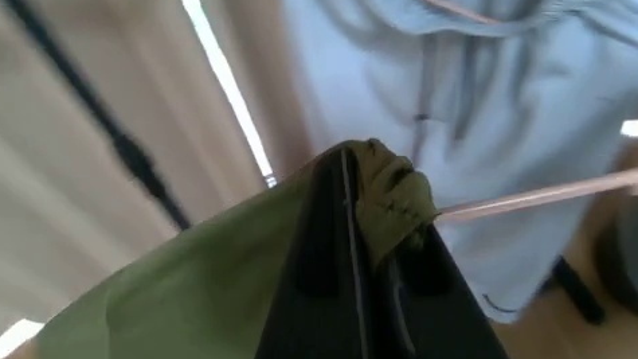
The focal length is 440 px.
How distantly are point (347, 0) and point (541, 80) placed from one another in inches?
9.11

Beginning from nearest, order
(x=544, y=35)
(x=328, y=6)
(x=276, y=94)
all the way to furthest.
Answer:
(x=544, y=35), (x=328, y=6), (x=276, y=94)

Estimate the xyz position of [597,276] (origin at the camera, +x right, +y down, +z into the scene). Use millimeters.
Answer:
(686, 239, 1056)

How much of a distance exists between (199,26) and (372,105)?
0.283m

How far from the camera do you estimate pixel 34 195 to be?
84.3 cm

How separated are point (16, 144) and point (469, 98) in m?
0.740

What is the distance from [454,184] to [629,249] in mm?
634

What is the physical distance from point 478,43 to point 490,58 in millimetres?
17

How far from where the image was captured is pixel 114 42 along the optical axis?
65.3 cm

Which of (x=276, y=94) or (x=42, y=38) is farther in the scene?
(x=276, y=94)

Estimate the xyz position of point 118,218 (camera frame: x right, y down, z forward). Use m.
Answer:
(-0.454, 0.088, 0.985)

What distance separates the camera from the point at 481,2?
0.393m

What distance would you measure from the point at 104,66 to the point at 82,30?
6.7cm

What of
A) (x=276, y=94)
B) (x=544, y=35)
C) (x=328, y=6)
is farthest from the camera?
(x=276, y=94)

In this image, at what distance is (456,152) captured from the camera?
49.5 centimetres

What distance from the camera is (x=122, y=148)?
463 mm

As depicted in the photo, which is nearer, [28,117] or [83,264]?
[28,117]

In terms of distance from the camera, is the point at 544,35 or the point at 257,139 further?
the point at 257,139

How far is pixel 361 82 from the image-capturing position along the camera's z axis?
0.619 metres

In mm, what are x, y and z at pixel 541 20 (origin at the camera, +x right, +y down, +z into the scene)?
(176, -125, 339)

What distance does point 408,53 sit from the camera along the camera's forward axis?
0.499 metres

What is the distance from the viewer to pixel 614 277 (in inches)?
39.38

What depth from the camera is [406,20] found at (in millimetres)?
401
